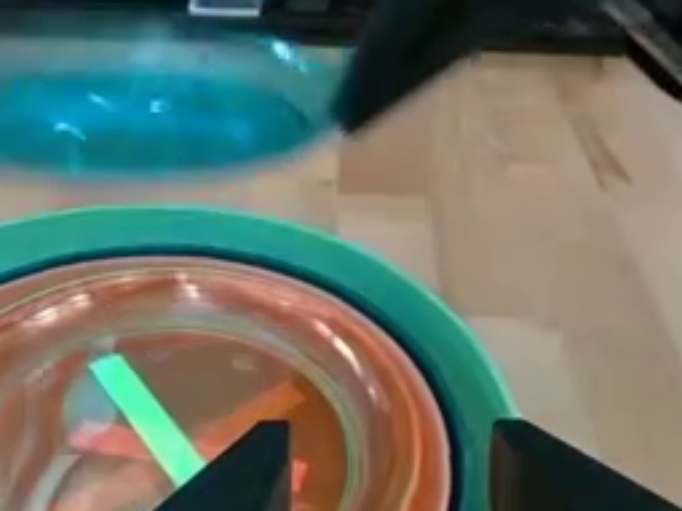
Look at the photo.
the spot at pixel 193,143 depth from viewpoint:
0.484 metres
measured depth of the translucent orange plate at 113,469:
0.264 metres
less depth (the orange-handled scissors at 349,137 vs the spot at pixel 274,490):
no orange-handled scissors in view
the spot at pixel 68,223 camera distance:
0.336 metres
